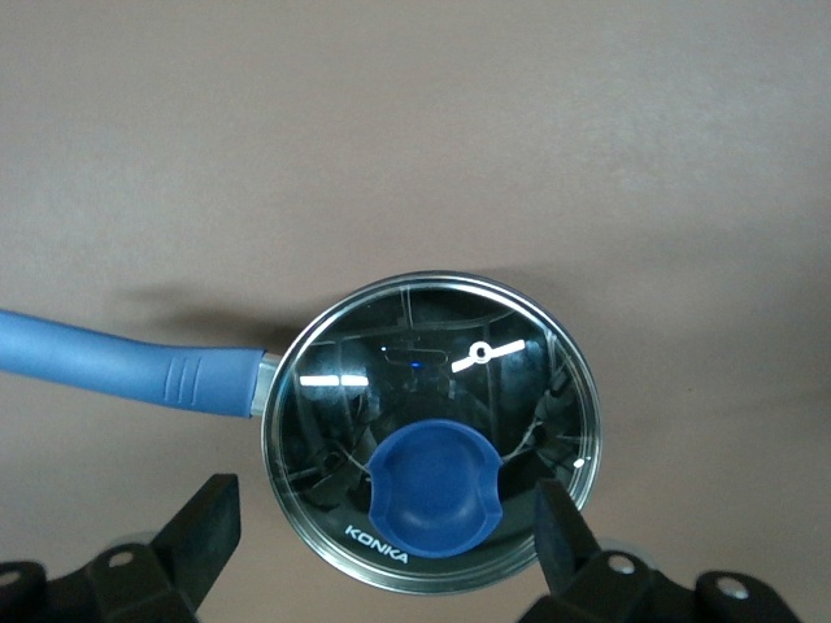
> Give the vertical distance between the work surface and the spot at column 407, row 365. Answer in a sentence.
Measured up from the work surface, the spot at column 407, row 365 is at 0.072 m.
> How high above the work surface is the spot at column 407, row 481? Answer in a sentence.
The spot at column 407, row 481 is 0.131 m above the work surface.
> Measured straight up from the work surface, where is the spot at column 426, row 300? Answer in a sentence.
Measured up from the work surface, the spot at column 426, row 300 is at 0.081 m.
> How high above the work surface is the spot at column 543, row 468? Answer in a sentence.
The spot at column 543, row 468 is 0.075 m above the work surface.
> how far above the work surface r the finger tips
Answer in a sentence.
The fingertips are 0.175 m off the work surface.
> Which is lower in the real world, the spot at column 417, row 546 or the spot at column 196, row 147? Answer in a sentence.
The one that's lower is the spot at column 196, row 147.
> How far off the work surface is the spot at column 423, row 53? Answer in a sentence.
Measured up from the work surface, the spot at column 423, row 53 is at 0.000 m.
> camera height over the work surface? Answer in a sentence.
The lens's height over the work surface is 0.326 m.
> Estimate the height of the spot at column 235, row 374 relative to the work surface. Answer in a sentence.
Measured up from the work surface, the spot at column 235, row 374 is at 0.080 m.
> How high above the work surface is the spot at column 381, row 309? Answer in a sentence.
The spot at column 381, row 309 is 0.081 m above the work surface.
